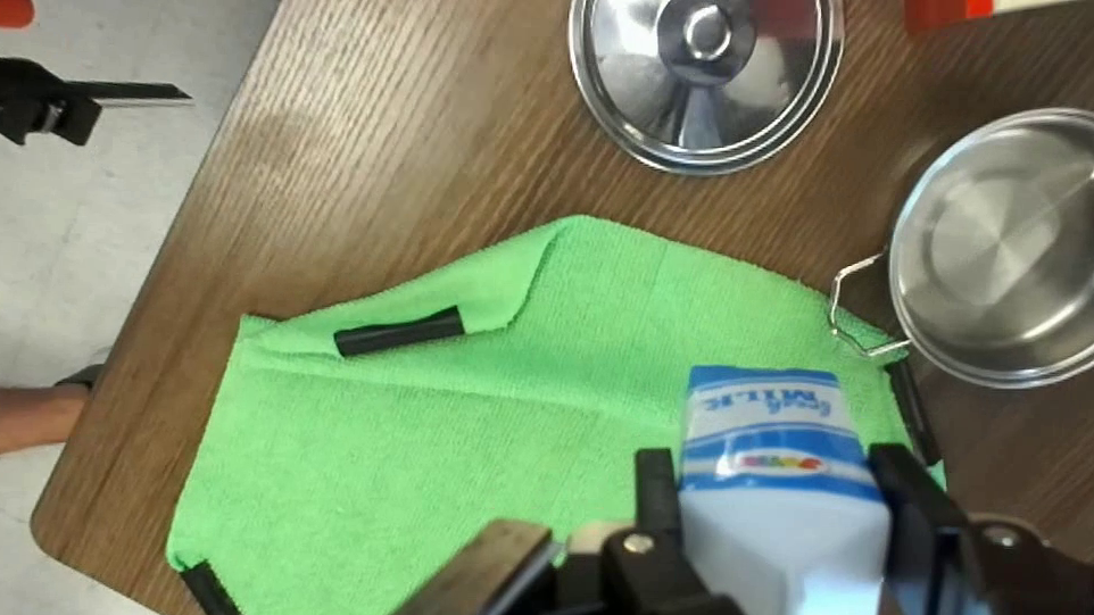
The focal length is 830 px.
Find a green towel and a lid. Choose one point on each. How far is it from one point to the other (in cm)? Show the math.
Green towel: pixel (370, 453), depth ≈ 35.7 cm
Lid: pixel (703, 72), depth ≈ 29.9 cm
Offset across the image ≈ 19.6 cm
Depth offset = 35.7 − 29.9 = 5.8 cm
Straight-line distance = √(offset across the image² + depth offset²) = √(19.6² + 5.8²) = 20.4 cm
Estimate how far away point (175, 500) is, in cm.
36.9
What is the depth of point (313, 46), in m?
0.302
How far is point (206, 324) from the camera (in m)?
0.340
